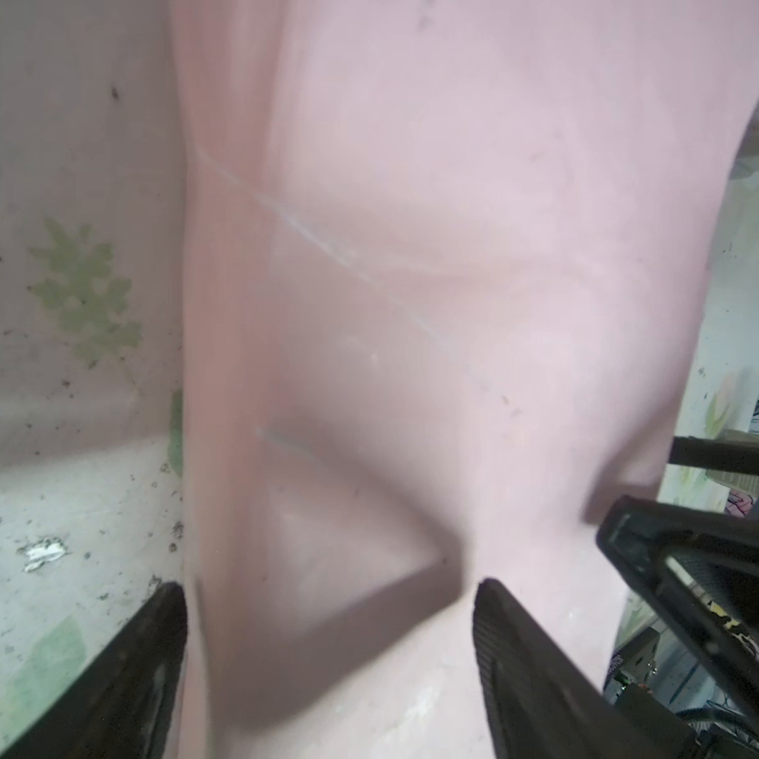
the pink paper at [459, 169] left/right of gripper = right
the pink paper above/below tool axis (wrist cam) = up: 8.3cm
axial distance tip to the pink paper = 0.8cm
